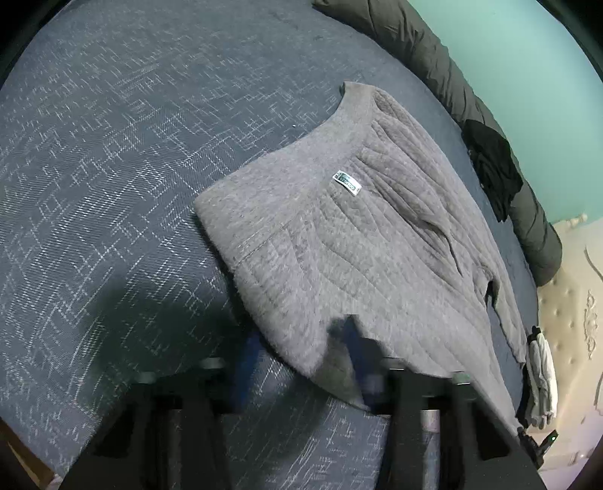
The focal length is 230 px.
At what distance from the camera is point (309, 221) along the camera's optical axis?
0.465 ft

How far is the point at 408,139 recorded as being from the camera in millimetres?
220

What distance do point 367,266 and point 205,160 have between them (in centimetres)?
13.1

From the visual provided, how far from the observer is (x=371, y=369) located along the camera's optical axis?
3.08 inches

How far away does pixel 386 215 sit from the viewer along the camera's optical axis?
18.7 cm

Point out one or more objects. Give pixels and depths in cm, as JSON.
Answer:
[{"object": "grey fleece sweater", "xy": [339, 241], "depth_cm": 15.4}]

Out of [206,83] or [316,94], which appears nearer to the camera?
[206,83]

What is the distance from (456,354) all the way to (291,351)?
0.681ft

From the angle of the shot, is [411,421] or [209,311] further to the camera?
[209,311]

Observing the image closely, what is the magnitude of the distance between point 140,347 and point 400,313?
0.175 metres

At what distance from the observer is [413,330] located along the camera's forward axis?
6.67 inches

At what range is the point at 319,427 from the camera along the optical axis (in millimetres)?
116

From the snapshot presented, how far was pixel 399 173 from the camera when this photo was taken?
189 mm

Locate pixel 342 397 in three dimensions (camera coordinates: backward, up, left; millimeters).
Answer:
(-124, -92, -25)

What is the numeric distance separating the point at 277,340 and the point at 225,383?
43 mm

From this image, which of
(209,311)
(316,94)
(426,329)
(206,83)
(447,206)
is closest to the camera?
(209,311)

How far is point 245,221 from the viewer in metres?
0.113

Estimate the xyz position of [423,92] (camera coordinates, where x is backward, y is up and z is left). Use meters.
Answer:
(-0.507, 0.496, -0.374)
